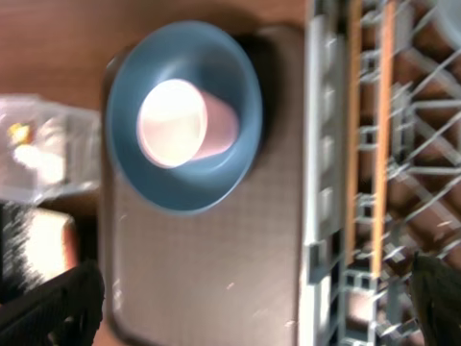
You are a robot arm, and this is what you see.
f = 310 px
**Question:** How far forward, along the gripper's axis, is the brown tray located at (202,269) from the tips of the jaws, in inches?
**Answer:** Close to 9.0 in.

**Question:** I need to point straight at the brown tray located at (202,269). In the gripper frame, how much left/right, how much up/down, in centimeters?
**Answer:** The gripper should go 6.0 cm to the left and 19.9 cm down.

